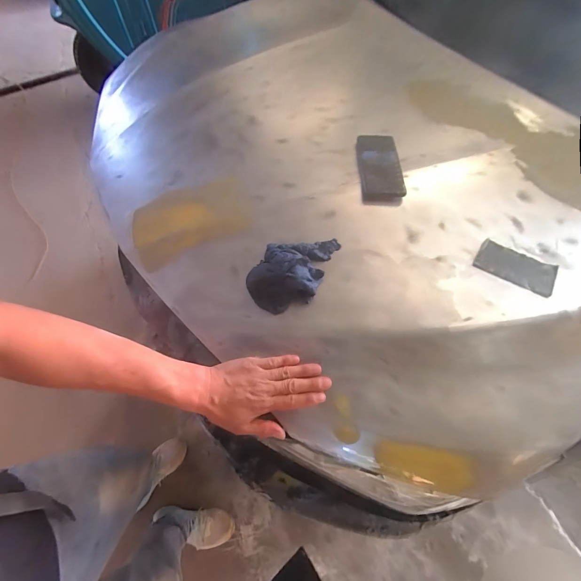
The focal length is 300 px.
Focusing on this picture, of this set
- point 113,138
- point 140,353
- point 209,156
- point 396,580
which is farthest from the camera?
point 396,580

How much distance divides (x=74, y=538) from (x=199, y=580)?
88.9cm

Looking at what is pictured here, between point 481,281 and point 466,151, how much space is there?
331 millimetres

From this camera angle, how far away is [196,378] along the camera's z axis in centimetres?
41.8

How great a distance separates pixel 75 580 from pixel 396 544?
3.760ft

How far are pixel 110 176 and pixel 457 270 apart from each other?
74.7 centimetres

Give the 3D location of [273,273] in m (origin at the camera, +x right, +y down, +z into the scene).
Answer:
(-0.027, -0.027, 0.461)

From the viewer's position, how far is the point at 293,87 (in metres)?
0.756

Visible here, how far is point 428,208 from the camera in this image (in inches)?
21.63

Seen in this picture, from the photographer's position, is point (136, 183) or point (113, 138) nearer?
point (136, 183)

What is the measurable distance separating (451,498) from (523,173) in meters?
0.660

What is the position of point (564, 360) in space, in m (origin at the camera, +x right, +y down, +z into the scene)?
(0.405, 0.104, 0.439)

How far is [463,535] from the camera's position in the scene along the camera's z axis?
3.646ft

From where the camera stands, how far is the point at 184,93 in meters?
0.808

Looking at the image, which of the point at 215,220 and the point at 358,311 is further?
the point at 215,220

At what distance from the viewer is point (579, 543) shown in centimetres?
117.0

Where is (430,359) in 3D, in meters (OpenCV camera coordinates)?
(0.209, 0.103, 0.442)

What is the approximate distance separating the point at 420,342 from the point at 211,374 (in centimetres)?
31.3

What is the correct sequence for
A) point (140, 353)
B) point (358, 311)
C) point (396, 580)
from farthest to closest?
point (396, 580) → point (358, 311) → point (140, 353)

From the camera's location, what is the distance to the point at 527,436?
1.346 feet

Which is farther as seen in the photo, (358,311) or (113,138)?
(113,138)

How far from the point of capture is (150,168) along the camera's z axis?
0.647 meters

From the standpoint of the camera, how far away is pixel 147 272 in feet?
1.762
